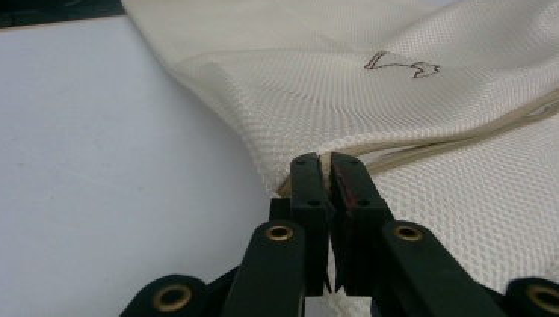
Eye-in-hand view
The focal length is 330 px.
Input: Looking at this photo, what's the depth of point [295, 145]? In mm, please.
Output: It's about 148 mm away.
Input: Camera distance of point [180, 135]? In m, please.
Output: Around 0.256 m.
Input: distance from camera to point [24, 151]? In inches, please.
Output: That's 9.1 in.
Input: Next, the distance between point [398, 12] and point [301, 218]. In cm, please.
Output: I get 44.2 cm.
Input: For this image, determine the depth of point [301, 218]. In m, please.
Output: 0.079 m, roughly.
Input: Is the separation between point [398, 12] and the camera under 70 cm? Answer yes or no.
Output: yes
